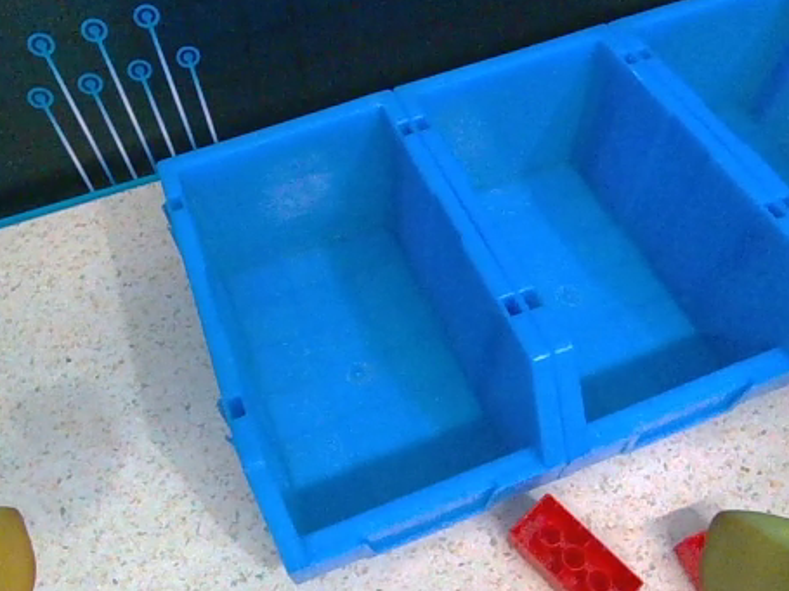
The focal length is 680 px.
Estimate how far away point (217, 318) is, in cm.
34.5
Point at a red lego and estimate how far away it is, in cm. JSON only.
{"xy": [574, 560], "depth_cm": 35.7}
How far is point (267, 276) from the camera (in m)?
0.49
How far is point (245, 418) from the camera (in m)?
0.31
